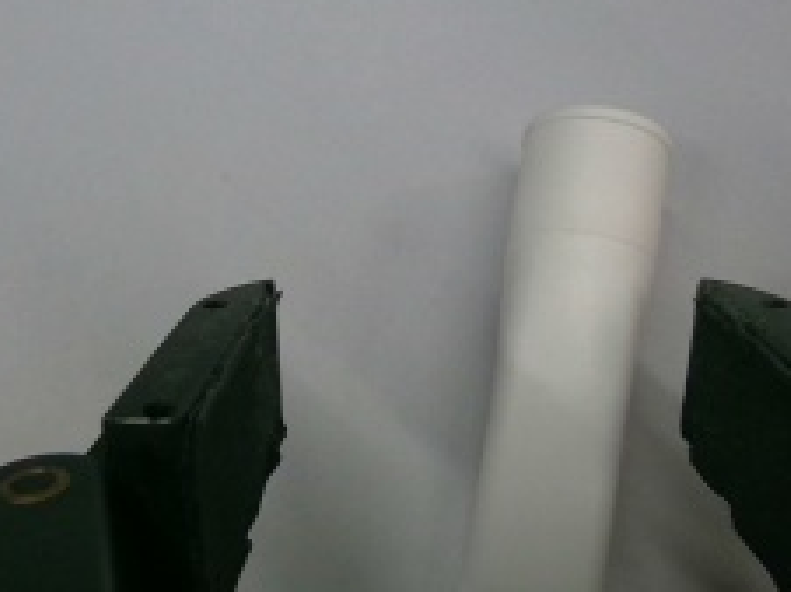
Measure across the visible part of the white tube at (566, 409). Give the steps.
Real size ≈ 1.8 cm
Opposite edges: (495, 399), (623, 418)
Size in the image = √((623 - 495)² + (418 - 399)²) = 129 px
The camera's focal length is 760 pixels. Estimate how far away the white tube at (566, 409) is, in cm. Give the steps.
Distance from the camera = focal length · real size / size in the image = 760 · 1.8 / 129 = 10.6 cm
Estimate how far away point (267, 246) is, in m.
0.141
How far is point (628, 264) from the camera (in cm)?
11.4
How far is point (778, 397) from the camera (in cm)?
7.8
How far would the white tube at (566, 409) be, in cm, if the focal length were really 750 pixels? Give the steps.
Distance from the camera = focal length · real size / size in the image = 750 · 1.8 / 129 = 10.5 cm
